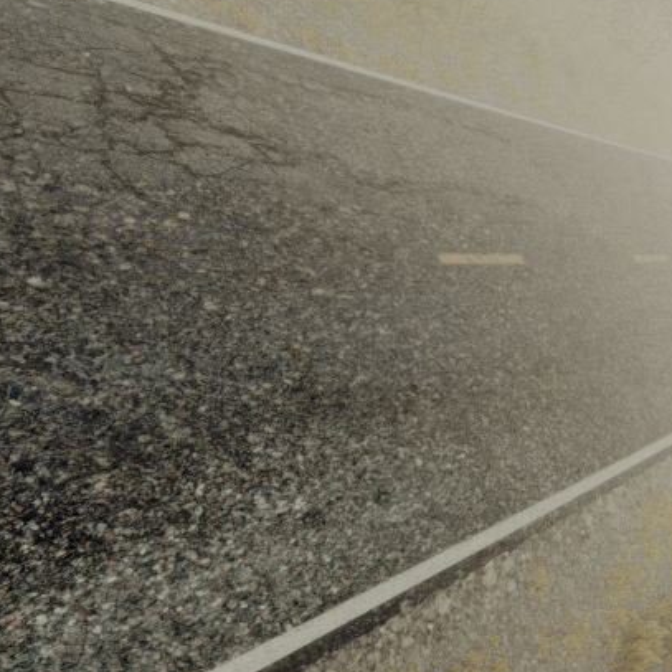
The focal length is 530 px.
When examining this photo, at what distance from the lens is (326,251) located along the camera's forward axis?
6.41m

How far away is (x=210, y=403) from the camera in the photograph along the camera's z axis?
4766 millimetres

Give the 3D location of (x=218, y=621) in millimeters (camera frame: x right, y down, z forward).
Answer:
(-907, 2231, 3965)

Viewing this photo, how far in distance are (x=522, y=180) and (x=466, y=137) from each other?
1345 mm

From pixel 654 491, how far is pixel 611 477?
1.32 meters

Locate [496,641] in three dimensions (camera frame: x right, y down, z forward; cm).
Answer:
(171, 326, 517)

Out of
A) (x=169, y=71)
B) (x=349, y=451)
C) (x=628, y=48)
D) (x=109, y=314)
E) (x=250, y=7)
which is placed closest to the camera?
(x=109, y=314)

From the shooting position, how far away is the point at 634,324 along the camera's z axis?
970 cm

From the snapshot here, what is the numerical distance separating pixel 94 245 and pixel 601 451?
7.04 m

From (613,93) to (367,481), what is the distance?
54.7 feet

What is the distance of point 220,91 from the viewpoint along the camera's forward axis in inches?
273

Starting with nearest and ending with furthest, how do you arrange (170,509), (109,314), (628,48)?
1. (170,509)
2. (109,314)
3. (628,48)

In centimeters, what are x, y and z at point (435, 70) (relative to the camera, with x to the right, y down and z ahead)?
(198, -509, 1082)

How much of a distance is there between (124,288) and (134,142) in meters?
1.77

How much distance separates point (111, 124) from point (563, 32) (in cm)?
1496

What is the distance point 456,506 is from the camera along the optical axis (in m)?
5.63

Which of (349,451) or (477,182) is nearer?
(349,451)

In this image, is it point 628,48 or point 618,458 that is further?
point 628,48

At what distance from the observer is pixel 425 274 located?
7.15 meters

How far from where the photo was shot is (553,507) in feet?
21.1

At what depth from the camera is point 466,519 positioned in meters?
5.62

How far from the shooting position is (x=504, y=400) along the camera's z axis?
682 centimetres

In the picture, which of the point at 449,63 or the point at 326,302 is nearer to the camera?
the point at 326,302
